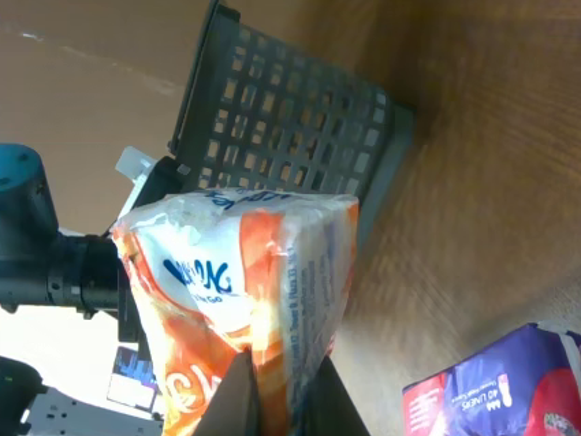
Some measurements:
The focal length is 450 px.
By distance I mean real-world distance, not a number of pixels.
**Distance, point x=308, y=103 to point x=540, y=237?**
30.5 centimeters

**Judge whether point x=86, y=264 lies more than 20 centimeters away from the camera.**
Yep

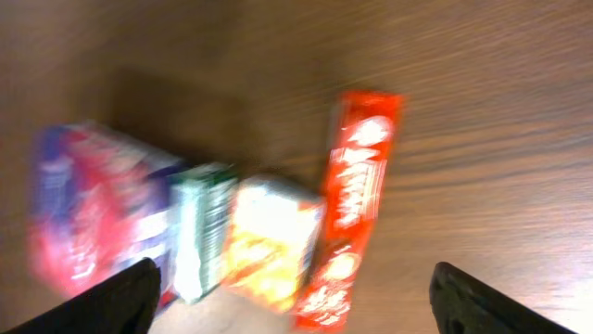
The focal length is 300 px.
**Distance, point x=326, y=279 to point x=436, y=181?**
9.1 centimeters

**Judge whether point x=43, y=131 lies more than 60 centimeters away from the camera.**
Nope

